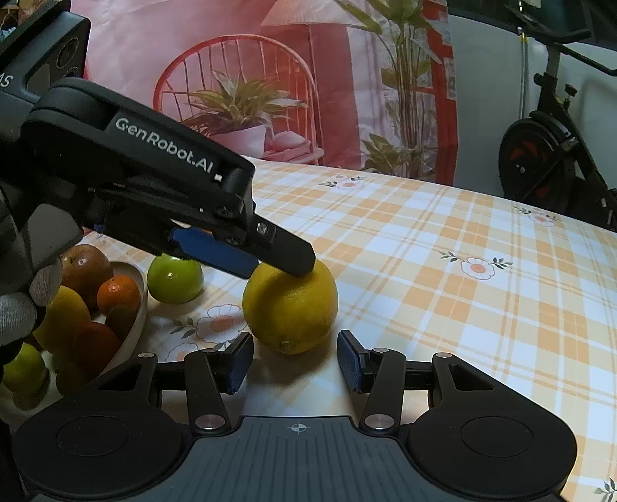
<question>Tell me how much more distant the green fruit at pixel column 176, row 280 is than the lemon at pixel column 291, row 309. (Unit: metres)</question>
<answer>approx. 0.068 metres</answer>
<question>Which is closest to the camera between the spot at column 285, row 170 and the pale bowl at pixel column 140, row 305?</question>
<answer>the pale bowl at pixel column 140, row 305</answer>
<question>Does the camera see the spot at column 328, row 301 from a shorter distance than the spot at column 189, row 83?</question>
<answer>yes</answer>
